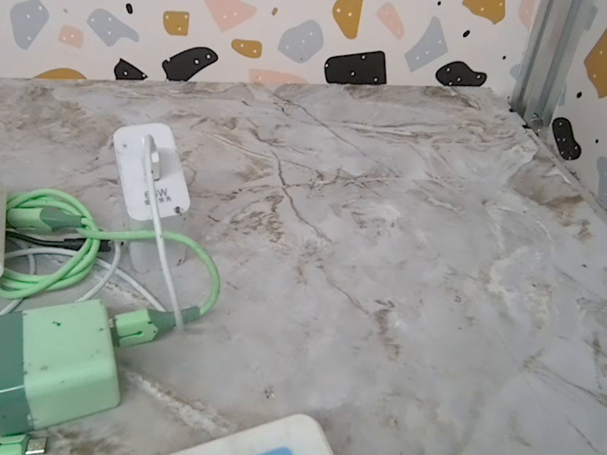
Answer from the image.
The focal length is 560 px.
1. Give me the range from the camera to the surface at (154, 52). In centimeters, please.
I'd say 47.8 cm.
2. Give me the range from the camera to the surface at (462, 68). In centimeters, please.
I'd say 52.3 cm.
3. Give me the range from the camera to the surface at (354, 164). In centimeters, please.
I'd say 38.9 cm.
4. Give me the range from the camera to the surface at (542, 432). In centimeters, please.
I'd say 23.6 cm.
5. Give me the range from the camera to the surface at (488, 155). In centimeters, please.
I'd say 41.6 cm.
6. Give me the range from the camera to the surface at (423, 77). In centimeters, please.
I'd say 52.3 cm.
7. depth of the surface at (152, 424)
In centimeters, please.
Its depth is about 22.5 cm.
